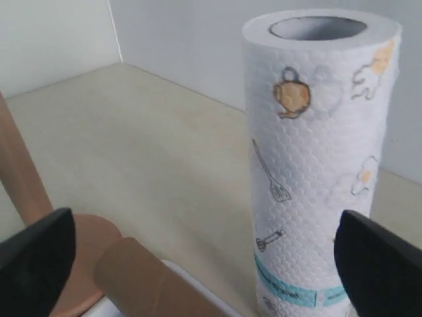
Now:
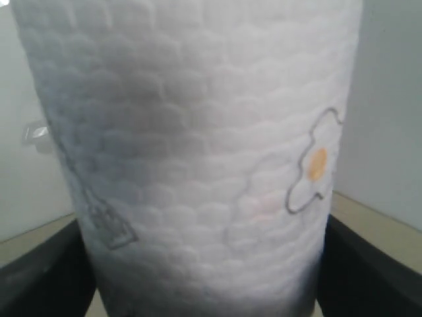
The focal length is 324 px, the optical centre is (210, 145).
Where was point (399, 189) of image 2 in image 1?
[231, 80]
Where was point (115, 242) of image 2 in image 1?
moved
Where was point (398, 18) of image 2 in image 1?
out of view
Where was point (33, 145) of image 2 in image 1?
out of view
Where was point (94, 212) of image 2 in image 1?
moved
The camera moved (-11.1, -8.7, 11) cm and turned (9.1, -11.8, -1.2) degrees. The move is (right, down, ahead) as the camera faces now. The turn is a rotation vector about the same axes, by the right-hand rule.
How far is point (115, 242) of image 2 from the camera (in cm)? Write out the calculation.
Match in image 1: it moved, so can't triangulate
Depth by eye ≈ 7.0 cm
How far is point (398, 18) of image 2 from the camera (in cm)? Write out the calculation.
Match in image 1: out of view, so can't triangulate
Depth by eye ≈ 39.7 cm
